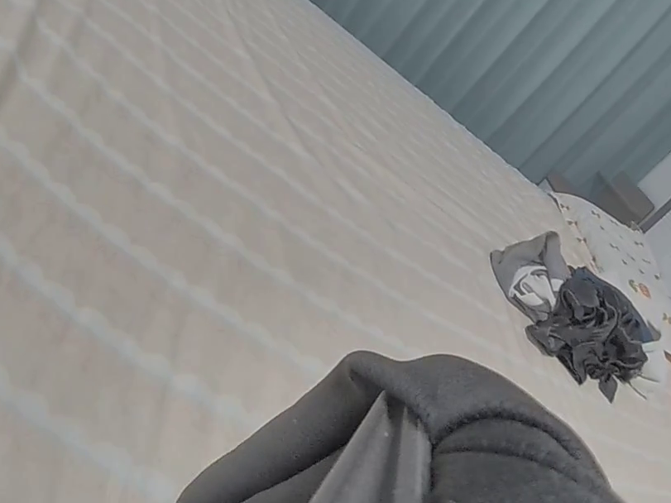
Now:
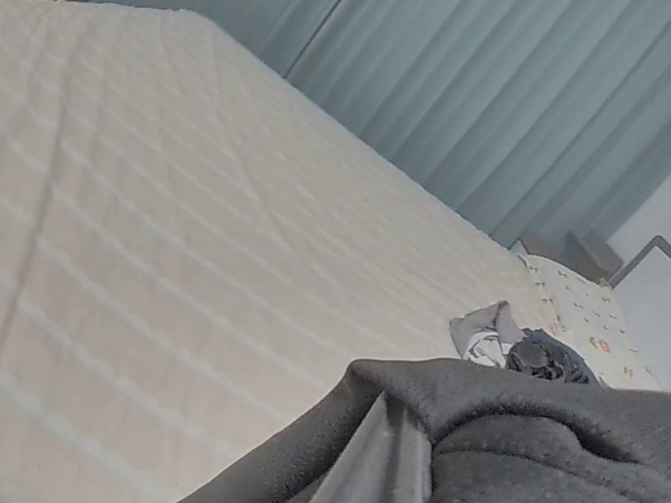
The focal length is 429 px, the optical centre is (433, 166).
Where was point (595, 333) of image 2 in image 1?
[633, 277]
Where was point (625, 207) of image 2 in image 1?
[658, 149]
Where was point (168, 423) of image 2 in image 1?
[148, 373]
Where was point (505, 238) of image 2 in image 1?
[533, 175]
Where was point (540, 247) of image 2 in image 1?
[568, 187]
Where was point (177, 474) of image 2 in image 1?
[159, 446]
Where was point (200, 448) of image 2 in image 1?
[193, 408]
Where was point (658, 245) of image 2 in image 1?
out of view
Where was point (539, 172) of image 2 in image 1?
[572, 107]
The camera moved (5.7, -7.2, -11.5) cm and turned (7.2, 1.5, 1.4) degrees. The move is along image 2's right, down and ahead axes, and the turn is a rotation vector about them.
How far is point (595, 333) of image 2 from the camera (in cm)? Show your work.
In image 1: (633, 277)
Lens distortion: too large to triangulate
Estimated depth: about 121.4 cm
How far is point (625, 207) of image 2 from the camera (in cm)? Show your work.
In image 1: (658, 149)
Lens distortion: too large to triangulate
Estimated depth: about 203.7 cm
